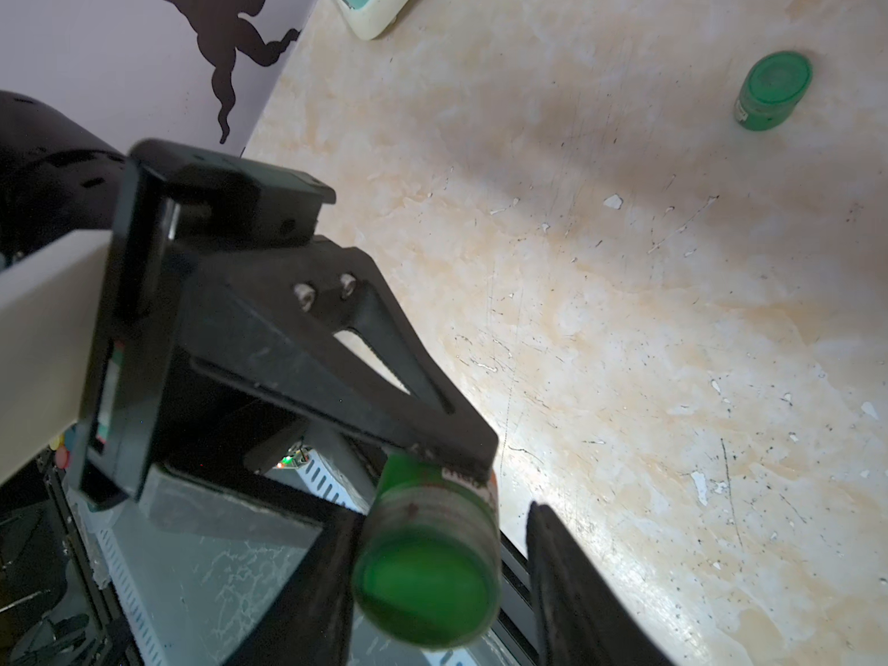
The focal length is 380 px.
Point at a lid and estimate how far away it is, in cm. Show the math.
Position in the image: (780, 78)
Edge pixels: (775, 52), (782, 103)
Apparent span = sqrt((782 - 775)^2 + (103 - 52)^2) = 51 px
Physical span: about 3.1 cm
Depth = focal length * physical span / apparent span = 380 * 3.1 / 51 = 23.1 cm
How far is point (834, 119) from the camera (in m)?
0.254
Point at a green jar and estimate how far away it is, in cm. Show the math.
Position in the image: (426, 576)
Edge pixels: (361, 539), (499, 570)
Apparent span = sqrt((499 - 361)^2 + (570 - 539)^2) = 141 px
Physical span: about 3.0 cm
Depth = focal length * physical span / apparent span = 380 * 3.0 / 141 = 8.1 cm
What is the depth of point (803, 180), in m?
0.258
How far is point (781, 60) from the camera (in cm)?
24.0
